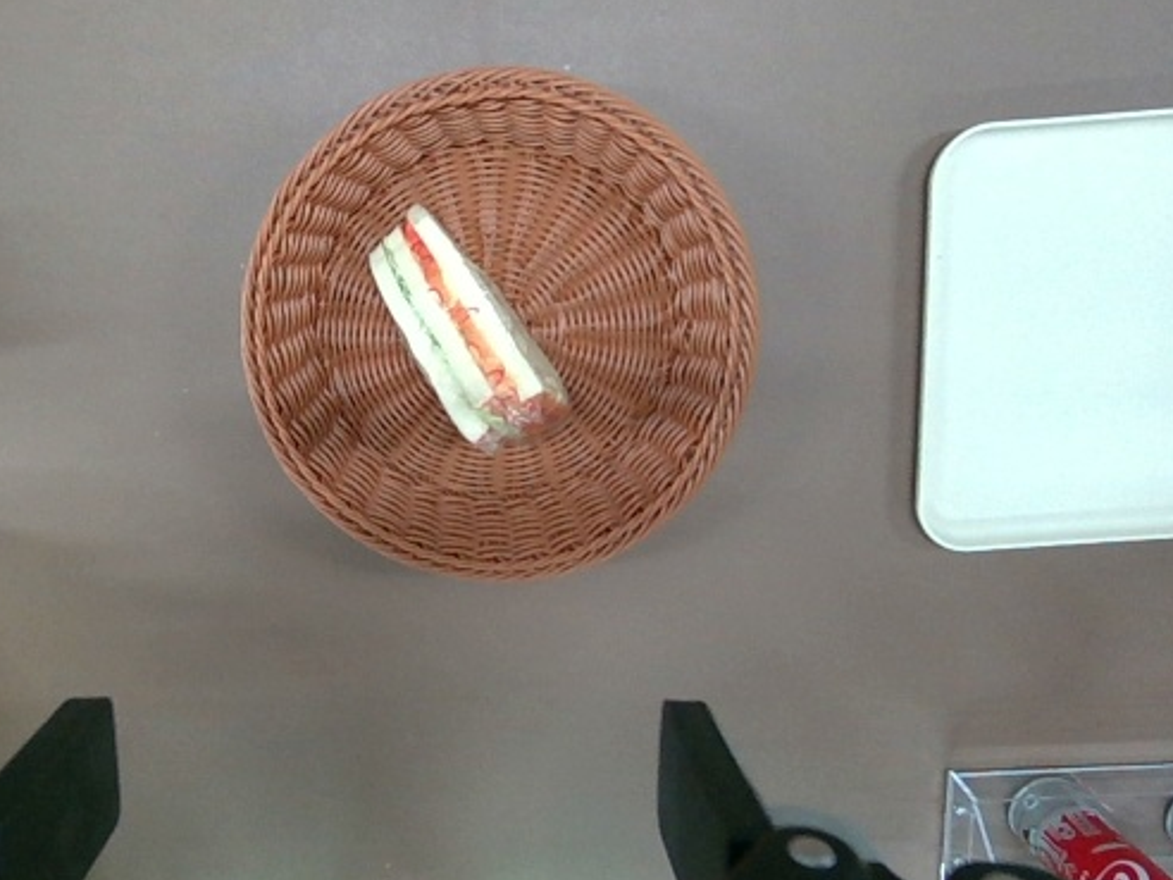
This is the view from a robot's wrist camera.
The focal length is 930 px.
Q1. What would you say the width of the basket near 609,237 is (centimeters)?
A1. 29 cm

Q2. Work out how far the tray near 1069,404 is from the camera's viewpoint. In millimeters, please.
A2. 577 mm

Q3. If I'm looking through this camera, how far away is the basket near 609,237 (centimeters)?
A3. 55 cm

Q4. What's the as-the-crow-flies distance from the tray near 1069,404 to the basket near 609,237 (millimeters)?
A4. 311 mm

